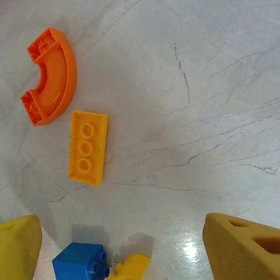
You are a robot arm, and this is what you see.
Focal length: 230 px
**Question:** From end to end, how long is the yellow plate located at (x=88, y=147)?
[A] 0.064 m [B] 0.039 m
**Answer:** [A] 0.064 m

